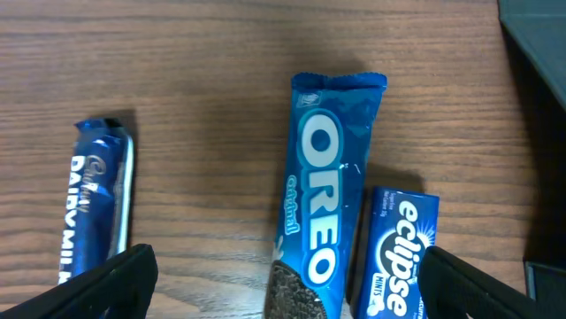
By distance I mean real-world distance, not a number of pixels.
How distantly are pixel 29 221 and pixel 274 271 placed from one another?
169 mm

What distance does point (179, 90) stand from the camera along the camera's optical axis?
0.653 feet

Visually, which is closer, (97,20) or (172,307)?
(172,307)

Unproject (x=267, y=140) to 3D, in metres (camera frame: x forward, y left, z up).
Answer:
(0.193, 0.012, 0.013)

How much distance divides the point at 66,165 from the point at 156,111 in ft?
0.230

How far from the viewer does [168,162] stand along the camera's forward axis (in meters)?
0.192

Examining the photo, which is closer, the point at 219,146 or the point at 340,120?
the point at 340,120

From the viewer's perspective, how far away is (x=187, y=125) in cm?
19.6

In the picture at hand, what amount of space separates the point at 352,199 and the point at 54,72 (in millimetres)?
223

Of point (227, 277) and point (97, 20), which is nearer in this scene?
point (227, 277)

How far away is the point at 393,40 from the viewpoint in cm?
20.1

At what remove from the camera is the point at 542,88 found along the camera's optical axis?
19.5cm

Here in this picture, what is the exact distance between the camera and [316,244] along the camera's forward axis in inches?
5.70

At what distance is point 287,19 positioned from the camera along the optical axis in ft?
0.672

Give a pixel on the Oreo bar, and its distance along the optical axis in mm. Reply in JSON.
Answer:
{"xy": [329, 204], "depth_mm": 148}

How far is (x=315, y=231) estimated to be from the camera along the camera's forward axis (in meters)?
0.146

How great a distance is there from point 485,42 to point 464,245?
0.460 feet

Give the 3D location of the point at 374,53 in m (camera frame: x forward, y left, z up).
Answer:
(0.200, -0.062, 0.074)
